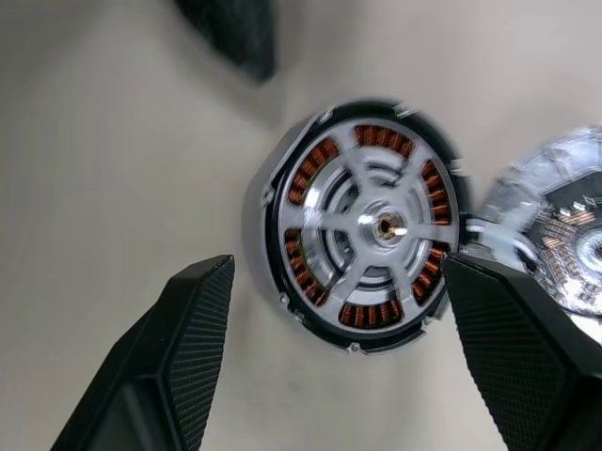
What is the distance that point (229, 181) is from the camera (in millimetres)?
143

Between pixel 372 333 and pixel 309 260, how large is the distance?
0.128 ft

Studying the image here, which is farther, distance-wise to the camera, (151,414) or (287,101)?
(287,101)

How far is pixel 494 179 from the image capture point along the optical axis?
19.2cm

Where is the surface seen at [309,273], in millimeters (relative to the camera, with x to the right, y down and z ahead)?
(5, 17, 141)

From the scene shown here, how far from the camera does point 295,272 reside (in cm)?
13.9

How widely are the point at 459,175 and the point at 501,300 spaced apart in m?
0.101

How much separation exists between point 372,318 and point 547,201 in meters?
0.092

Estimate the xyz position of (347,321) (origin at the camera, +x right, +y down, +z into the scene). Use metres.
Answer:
(0.020, 0.037, 0.147)

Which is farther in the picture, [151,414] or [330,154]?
[330,154]

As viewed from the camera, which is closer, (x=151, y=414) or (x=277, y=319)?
(x=151, y=414)

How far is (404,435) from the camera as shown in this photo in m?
0.158

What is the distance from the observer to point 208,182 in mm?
140

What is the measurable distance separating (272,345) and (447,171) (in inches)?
4.07

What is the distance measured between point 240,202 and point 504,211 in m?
0.112

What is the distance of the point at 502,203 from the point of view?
0.530 ft

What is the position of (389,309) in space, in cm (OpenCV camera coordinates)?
(3.7, 3.3, 15.1)

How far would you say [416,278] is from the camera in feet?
0.505

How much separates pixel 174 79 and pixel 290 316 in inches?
3.93

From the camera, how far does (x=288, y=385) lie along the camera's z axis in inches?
5.89

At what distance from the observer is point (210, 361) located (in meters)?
0.079
